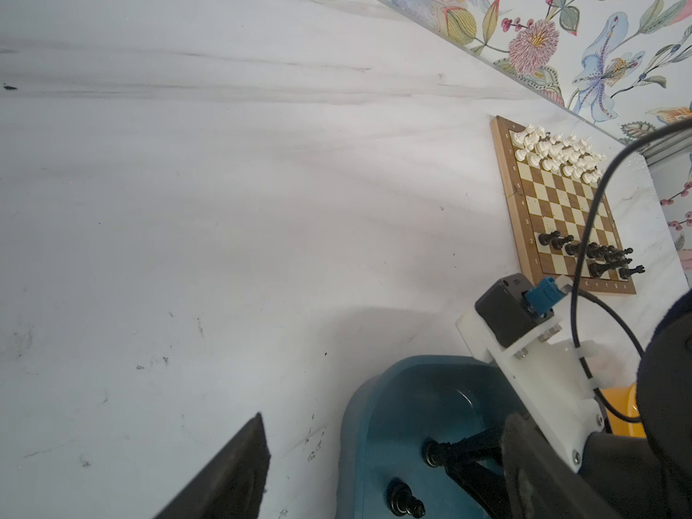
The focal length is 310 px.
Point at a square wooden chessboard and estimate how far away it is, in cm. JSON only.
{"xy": [549, 200], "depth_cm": 44.3}
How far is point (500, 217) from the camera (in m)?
0.406
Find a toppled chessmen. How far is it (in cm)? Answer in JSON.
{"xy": [561, 155], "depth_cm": 48.7}
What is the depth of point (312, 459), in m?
0.220
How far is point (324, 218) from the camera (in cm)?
28.3
